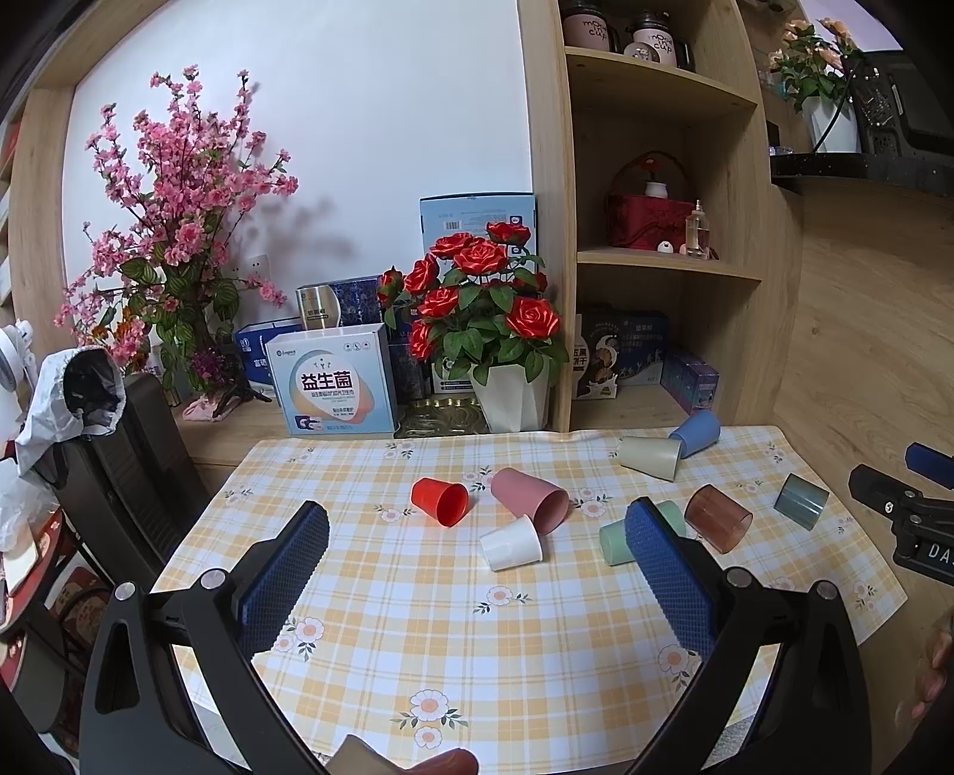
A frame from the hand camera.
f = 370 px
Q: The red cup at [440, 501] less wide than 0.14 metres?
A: yes
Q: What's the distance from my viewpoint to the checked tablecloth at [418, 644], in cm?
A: 33.6 centimetres
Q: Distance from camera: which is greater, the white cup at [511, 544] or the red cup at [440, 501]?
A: the red cup
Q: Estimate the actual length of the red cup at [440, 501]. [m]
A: 0.088 metres
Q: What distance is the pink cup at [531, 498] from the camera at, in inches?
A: 18.4 inches
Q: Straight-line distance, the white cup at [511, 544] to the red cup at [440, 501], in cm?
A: 11.9 centimetres
